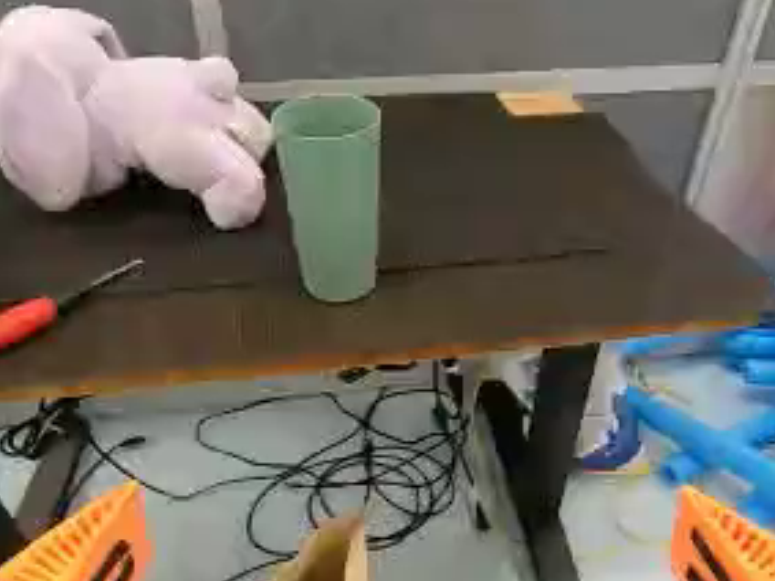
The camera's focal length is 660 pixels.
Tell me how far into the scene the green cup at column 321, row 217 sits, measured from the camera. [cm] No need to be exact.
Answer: 55 centimeters
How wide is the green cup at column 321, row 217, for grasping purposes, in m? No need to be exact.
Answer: 0.07 meters
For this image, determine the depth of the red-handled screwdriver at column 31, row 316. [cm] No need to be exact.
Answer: 56 centimeters
